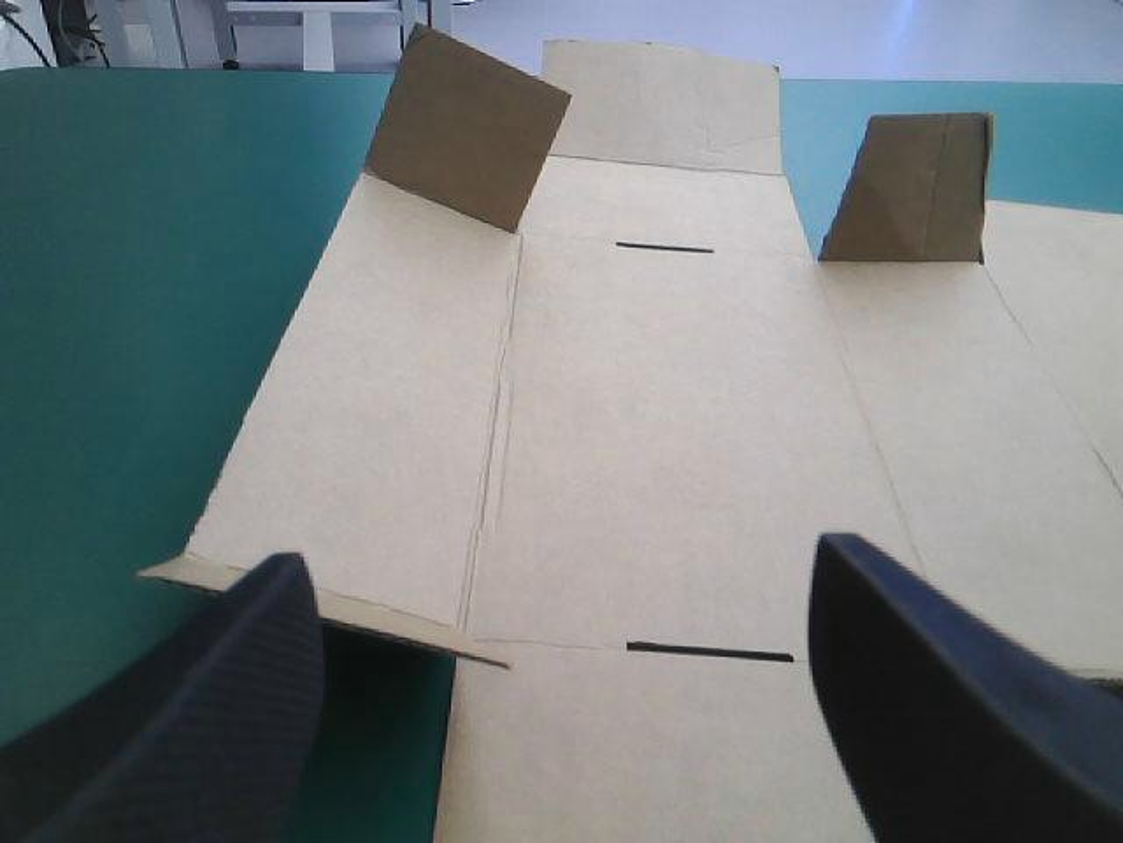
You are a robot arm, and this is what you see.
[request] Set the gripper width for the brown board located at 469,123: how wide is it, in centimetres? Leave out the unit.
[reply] 9.6
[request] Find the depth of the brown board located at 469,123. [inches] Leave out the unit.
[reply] 19.9
